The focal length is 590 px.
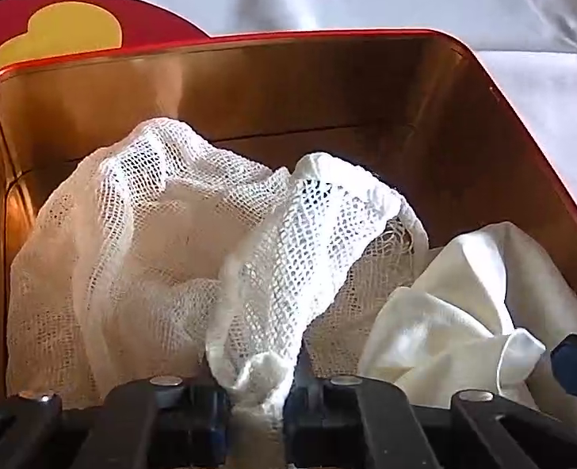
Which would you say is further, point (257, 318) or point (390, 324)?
point (390, 324)

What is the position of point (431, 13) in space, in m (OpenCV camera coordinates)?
(0.087, -0.131, 0.332)

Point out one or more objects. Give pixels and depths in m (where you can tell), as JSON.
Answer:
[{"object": "cream cloth", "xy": [460, 309], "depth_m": 0.150}, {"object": "white mesh cloth", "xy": [151, 238]}, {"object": "red tin box", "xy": [231, 49], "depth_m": 0.199}]

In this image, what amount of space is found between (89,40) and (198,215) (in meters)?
0.157

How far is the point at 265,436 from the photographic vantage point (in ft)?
0.342

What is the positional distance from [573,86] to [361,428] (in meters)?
0.294

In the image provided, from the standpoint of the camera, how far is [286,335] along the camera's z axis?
116 mm

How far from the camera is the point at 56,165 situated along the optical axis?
0.214m

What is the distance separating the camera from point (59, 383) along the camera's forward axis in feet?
0.476

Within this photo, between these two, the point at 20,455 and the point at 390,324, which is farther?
the point at 390,324

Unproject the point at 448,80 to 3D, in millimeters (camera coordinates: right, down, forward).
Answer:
(63, -59, 219)

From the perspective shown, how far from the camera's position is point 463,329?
143 millimetres

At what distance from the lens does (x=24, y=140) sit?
0.200 meters

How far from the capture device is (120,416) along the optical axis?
88mm

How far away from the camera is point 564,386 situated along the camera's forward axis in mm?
149

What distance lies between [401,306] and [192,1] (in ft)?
0.758

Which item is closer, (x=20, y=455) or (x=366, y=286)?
(x=20, y=455)

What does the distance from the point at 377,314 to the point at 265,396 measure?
1.82 inches
